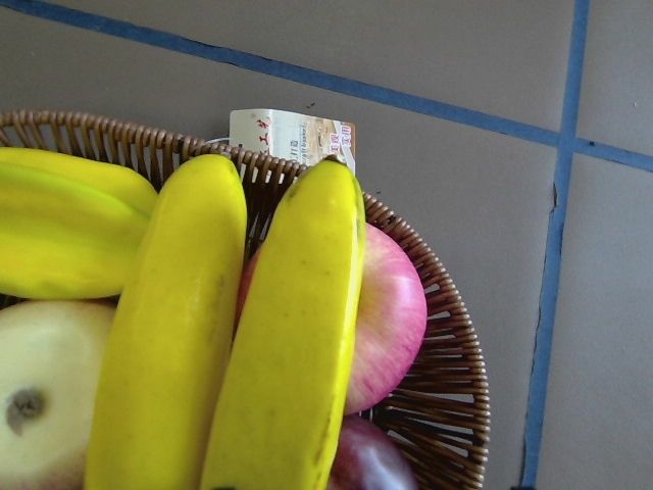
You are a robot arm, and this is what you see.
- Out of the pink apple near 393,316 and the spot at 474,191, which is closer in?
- the pink apple near 393,316
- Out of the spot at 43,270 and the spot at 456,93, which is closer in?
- the spot at 43,270
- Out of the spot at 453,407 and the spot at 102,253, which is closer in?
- the spot at 102,253
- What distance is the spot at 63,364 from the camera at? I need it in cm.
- 16.8 cm
